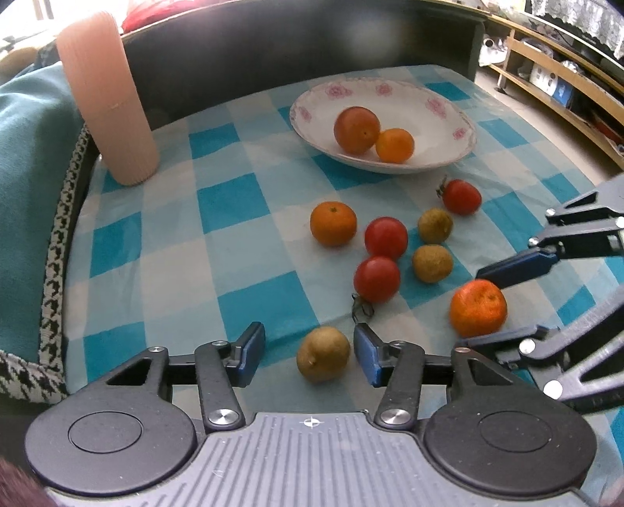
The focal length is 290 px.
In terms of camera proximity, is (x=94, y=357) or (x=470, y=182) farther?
(x=470, y=182)

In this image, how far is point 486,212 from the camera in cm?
20.8

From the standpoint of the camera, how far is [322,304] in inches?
6.86

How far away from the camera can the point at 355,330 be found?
0.454 ft

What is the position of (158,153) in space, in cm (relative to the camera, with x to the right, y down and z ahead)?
(-17.2, -12.4, 27.9)

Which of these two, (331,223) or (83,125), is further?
(83,125)

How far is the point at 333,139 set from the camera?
0.829 ft

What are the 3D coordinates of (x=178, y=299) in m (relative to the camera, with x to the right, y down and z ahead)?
(-0.088, 0.023, 0.178)

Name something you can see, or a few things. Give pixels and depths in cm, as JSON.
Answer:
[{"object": "small brown fruit", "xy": [323, 360], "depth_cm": 13.2}, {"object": "tangerine", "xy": [478, 308], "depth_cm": 13.7}, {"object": "plate", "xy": [449, 117], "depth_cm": 25.2}]

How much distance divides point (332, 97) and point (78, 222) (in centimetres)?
29.8

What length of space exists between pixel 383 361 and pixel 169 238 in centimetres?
18.2

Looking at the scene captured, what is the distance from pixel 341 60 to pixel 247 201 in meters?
0.264

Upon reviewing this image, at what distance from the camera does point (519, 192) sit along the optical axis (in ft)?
0.723

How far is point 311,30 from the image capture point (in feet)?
0.905

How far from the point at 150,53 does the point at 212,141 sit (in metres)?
0.139

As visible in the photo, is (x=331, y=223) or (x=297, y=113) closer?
(x=331, y=223)

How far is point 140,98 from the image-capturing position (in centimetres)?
26.5

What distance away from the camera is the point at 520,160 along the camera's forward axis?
0.245 m
